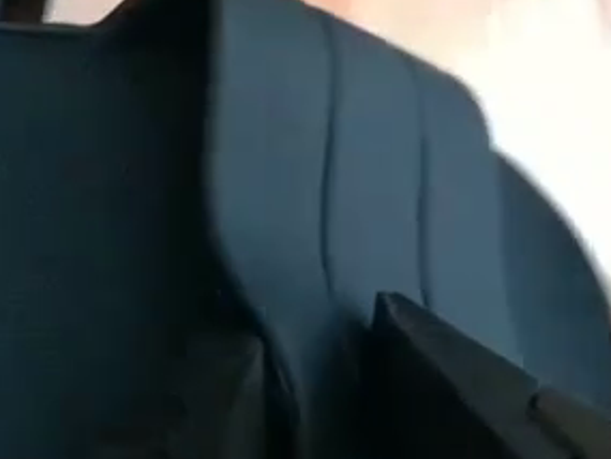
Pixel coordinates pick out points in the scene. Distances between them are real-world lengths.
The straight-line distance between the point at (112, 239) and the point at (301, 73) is 42 millimetres.
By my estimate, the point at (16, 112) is 118 millimetres from the camera.
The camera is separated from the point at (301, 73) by 105 millimetres.
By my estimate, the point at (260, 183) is 96 millimetres from the camera.
